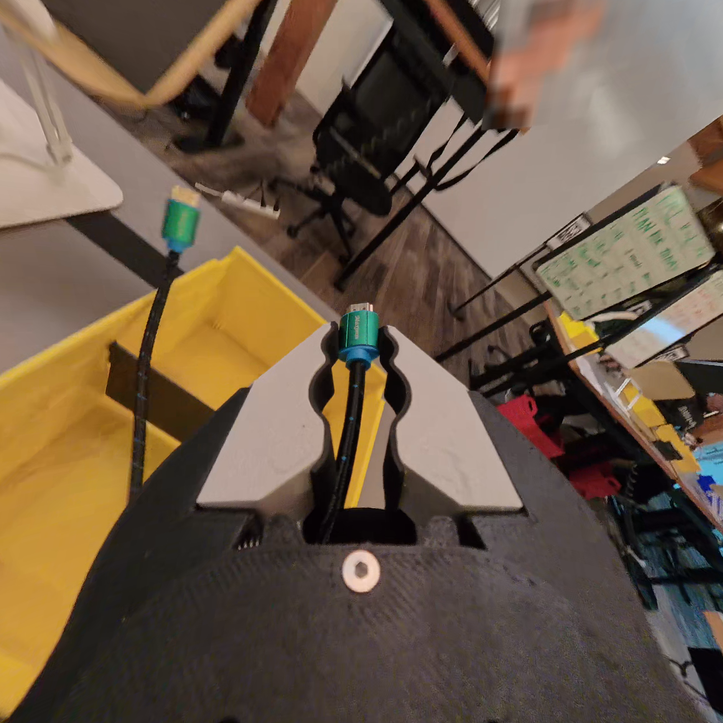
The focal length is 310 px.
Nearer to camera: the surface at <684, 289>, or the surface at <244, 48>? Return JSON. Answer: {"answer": "surface at <684, 289>"}
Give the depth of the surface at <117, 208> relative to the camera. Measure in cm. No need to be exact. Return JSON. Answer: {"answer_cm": 35}
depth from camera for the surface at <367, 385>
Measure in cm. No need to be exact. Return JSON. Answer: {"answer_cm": 36}
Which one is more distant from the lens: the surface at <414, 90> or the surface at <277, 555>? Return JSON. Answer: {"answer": "surface at <414, 90>"}
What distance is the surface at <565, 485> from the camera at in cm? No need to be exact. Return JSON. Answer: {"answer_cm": 7}
